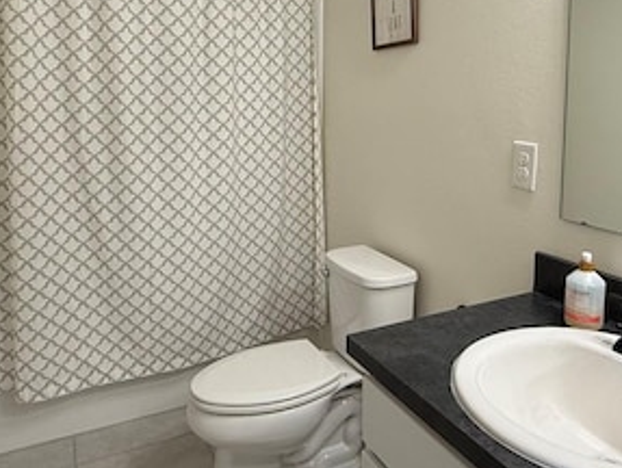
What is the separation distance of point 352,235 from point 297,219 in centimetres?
27

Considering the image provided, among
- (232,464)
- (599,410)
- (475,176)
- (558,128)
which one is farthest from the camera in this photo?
(232,464)

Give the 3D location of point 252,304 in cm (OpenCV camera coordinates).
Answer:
(-22, 26, 232)

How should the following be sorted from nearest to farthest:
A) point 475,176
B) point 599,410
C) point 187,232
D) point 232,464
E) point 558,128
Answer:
point 599,410 → point 558,128 → point 475,176 → point 232,464 → point 187,232

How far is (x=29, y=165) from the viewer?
6.08 feet

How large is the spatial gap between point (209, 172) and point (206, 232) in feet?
0.77

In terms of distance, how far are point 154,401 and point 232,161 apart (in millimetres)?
1024

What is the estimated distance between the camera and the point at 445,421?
2.80 feet

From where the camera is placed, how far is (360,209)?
2.08 metres

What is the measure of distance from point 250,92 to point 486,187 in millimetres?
1059

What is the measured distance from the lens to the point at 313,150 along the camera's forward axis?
2255 mm

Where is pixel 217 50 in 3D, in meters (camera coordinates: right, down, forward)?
(-0.35, -0.71, 2.00)

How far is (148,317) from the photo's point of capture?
85.4 inches

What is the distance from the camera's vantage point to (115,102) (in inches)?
74.9

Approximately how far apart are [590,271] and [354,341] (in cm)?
49

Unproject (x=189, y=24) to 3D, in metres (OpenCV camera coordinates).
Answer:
(-0.44, -0.78, 1.94)

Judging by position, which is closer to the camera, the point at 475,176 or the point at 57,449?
the point at 475,176

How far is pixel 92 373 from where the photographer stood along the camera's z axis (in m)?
2.14

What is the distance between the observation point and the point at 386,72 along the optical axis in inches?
70.2

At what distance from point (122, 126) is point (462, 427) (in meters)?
1.55

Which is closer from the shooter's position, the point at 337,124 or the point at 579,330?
the point at 579,330

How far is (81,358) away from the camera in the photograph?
2109mm
